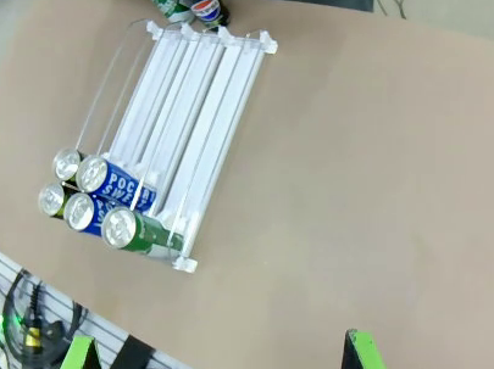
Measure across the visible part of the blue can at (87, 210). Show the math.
True size ≈ 4.8 cm
Endpoints: (81, 232), (92, 197)
Size in pixels = √((92 − 81)² + (232 − 197)²) = 37 px
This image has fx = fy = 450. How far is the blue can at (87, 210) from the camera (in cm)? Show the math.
Depth = focal length × true size / size in pixels = 450 × 4.8 / 37 = 58.4 cm
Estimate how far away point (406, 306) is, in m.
0.52
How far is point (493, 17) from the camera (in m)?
1.41
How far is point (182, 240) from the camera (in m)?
0.64
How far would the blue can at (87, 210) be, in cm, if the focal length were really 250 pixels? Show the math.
Depth = focal length × true size / size in pixels = 250 × 4.8 / 37 = 32.4 cm
